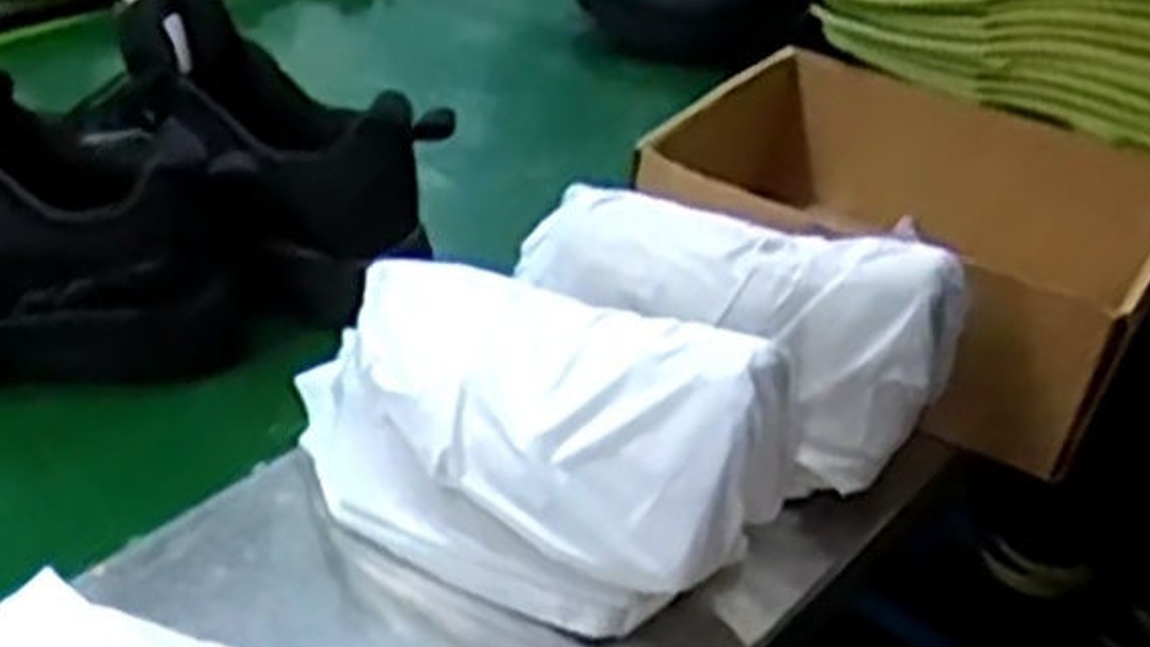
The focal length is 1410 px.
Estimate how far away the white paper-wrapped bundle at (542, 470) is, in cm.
61.4
